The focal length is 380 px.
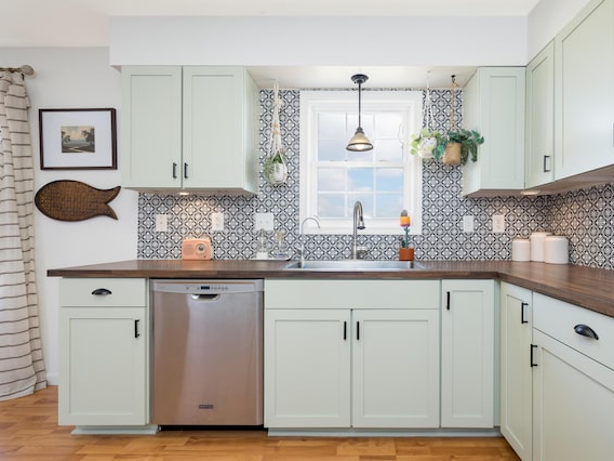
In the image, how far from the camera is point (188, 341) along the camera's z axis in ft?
6.97

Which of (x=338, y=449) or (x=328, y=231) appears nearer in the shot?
(x=338, y=449)

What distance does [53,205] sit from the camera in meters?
2.93

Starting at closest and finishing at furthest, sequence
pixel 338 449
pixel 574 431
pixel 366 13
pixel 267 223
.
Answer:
pixel 574 431
pixel 338 449
pixel 366 13
pixel 267 223

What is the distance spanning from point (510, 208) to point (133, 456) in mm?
2763

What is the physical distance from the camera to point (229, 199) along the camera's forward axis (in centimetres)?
282

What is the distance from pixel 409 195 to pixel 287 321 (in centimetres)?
136

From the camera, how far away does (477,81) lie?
2.41 meters

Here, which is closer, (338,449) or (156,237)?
(338,449)

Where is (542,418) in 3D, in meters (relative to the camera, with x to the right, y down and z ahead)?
(0.97, 0.77, 1.55)

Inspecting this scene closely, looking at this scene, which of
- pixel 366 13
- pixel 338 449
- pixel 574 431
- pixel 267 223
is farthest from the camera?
pixel 267 223

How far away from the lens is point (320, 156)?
2.90m

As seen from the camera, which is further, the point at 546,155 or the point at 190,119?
the point at 190,119

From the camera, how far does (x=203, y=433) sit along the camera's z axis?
218cm

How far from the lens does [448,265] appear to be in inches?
90.5

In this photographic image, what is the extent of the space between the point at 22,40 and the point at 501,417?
157 inches

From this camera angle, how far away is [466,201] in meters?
2.72

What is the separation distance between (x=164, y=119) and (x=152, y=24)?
61cm

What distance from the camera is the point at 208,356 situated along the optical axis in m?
2.11

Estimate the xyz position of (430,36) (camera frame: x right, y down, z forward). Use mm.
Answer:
(777, -1216, 2381)

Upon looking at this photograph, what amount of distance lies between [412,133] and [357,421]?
1956 mm

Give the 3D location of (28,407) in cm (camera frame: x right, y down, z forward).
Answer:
(-182, 115, 258)

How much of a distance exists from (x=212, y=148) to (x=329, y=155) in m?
0.89
